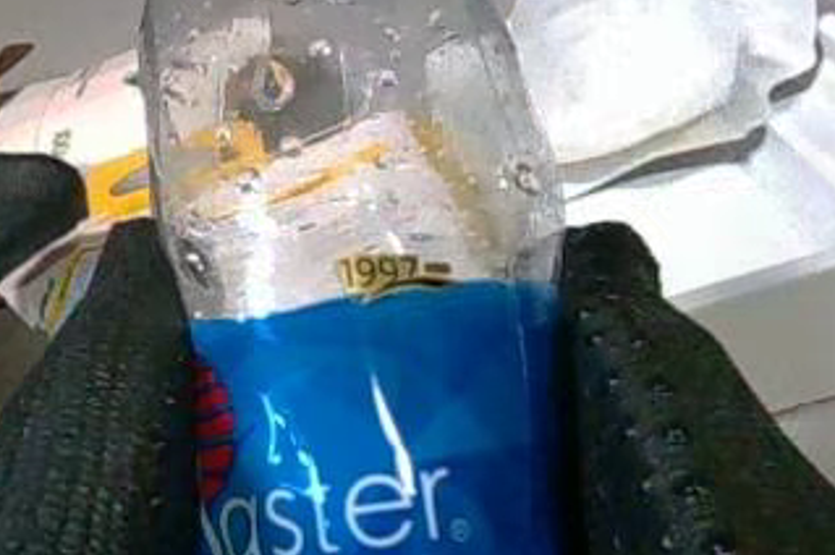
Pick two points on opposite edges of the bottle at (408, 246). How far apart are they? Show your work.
Physical span: about 3.2 cm
Edge pixels: (168, 259), (560, 239)
Span in the image = sqrt((560 - 168)^2 + (259 - 239)^2) = 393 px
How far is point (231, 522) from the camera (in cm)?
7.4
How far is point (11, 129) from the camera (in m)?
0.326
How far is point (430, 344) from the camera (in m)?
0.074
